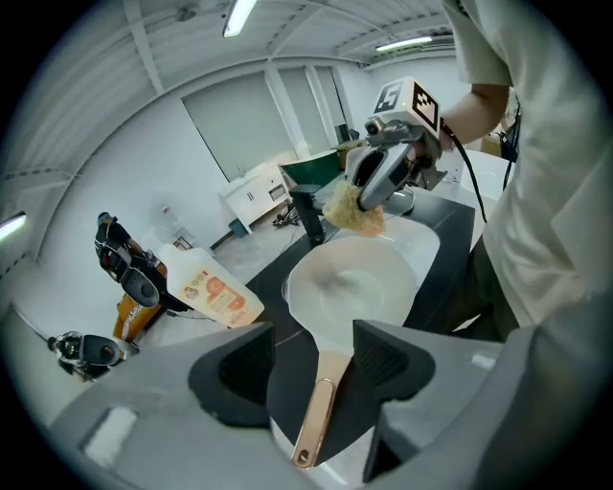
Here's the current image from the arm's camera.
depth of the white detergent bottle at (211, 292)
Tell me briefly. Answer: Approximately 0.251 meters.
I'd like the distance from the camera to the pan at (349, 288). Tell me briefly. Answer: Maybe 0.355 meters.
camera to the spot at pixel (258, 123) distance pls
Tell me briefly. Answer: Maybe 2.058 meters.
